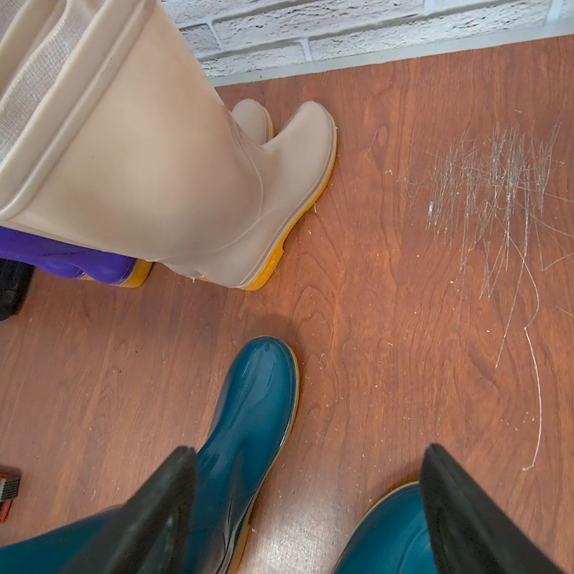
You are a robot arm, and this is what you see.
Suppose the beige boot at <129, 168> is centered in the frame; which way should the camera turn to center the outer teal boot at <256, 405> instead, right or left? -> Right.
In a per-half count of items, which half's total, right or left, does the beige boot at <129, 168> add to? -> Left.
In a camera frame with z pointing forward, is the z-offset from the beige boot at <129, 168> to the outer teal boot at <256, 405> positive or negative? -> Positive.
